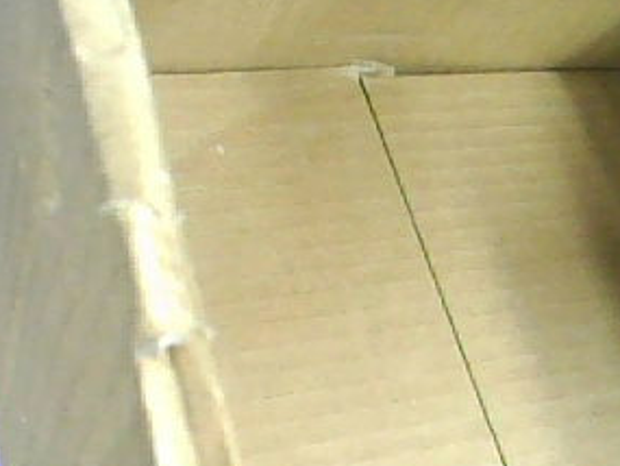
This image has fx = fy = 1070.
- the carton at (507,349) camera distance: 0.351 metres
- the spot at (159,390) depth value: 0.093 metres
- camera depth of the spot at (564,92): 0.400 metres
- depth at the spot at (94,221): 0.105 metres
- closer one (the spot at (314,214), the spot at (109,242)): the spot at (109,242)
